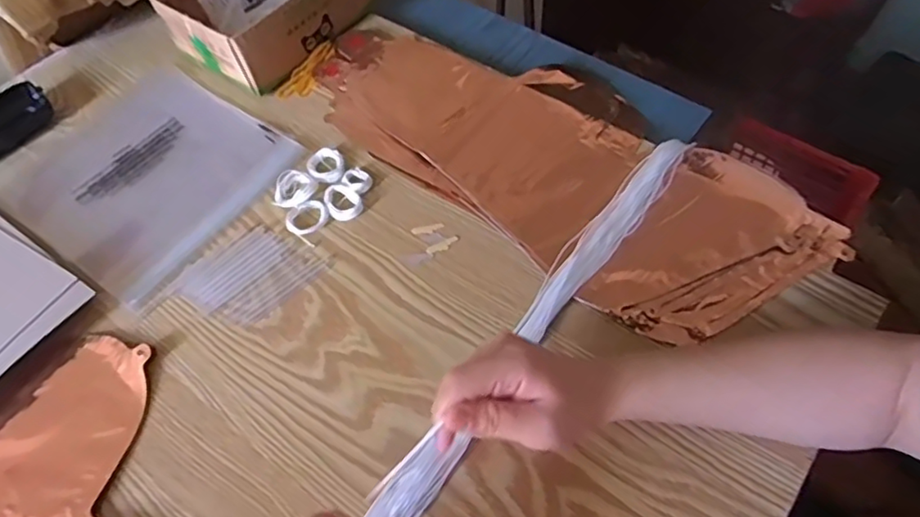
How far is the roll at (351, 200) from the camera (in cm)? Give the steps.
Endpoints: (323, 202), (363, 202)
Real span: about 3.3 cm
Span in pixels = 363 - 323 = 40 px
Focal length: about 620 px
Depth = focal length * real span / span in pixels = 620 * 3.3 / 40 = 51.1 cm
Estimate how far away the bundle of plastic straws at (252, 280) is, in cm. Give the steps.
Endpoints: (201, 310), (294, 238)
Real span: about 9.5 cm
Span in pixels = sqrt((294 - 201)^2 + (310 - 238)^2) = 118 px
Depth = focal length * real span / span in pixels = 620 * 9.5 / 118 = 49.9 cm
